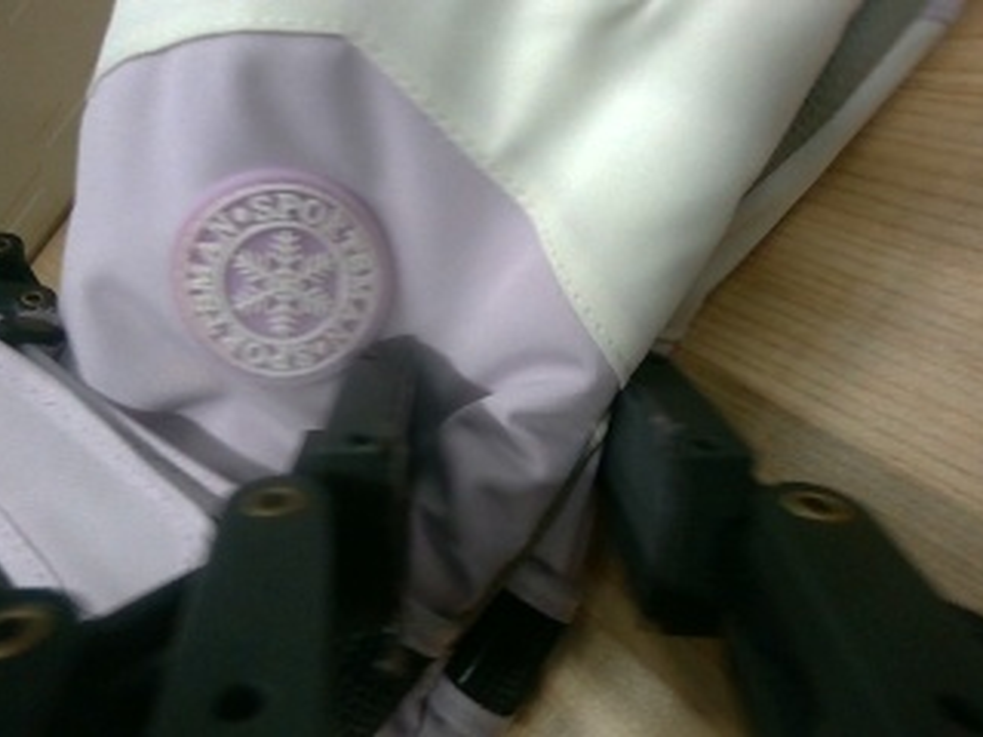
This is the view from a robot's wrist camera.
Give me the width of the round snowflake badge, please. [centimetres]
2.9 cm.
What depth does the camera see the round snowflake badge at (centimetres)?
9.1 cm.
